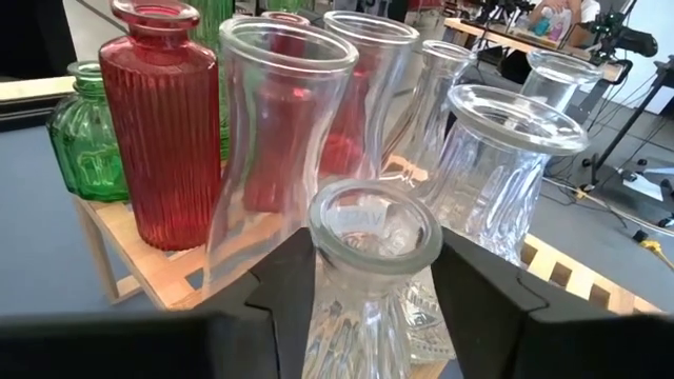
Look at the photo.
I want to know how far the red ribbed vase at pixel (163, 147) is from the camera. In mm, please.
Approximately 169 millimeters

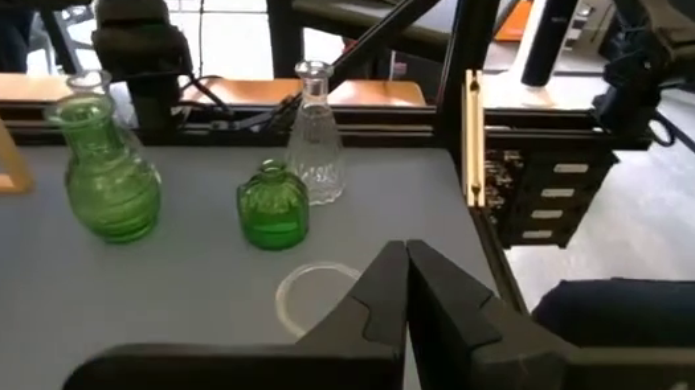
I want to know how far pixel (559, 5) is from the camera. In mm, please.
Approximately 1662 millimeters

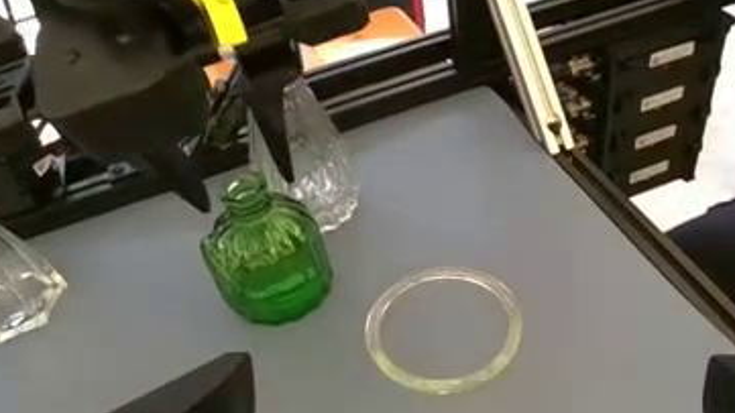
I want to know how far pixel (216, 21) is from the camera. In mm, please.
Approximately 237 millimeters

